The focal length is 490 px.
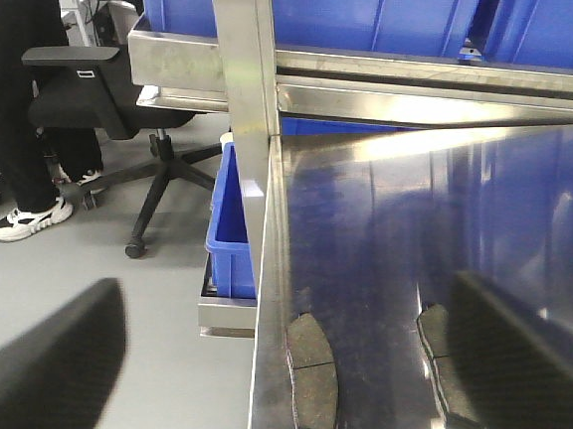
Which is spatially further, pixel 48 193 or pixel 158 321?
pixel 48 193

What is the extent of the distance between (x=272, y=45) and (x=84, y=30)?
1881 millimetres

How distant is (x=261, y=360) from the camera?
15.38 inches

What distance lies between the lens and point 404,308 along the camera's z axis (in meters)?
0.425

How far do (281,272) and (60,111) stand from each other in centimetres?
119.7

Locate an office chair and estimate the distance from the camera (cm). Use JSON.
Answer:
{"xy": [108, 106], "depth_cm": 132.5}

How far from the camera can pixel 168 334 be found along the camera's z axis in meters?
1.385

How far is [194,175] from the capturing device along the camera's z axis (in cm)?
173.0

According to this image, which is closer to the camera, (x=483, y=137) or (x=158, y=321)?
(x=483, y=137)

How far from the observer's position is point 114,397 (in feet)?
4.106

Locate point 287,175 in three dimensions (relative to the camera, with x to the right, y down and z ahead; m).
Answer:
(0.002, -0.047, 0.579)

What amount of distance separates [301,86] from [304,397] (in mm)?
391

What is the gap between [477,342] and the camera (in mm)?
101

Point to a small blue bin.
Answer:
(234, 235)

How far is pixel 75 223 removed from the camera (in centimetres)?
175.8

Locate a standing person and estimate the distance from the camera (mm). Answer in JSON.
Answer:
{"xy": [20, 98], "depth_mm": 1456}

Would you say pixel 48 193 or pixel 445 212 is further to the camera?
pixel 48 193

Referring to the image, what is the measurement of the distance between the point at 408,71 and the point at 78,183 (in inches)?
61.53

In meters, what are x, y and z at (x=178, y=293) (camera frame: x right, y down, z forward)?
(-0.323, 0.236, 1.492)

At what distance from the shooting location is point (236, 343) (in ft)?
4.449
